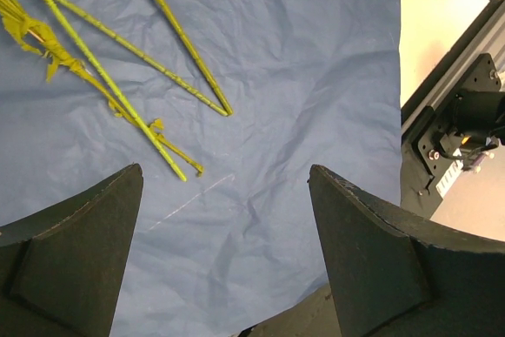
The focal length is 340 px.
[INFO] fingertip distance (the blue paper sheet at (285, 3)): 256 millimeters
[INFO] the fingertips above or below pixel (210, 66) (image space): below
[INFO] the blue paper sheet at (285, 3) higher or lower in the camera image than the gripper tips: higher
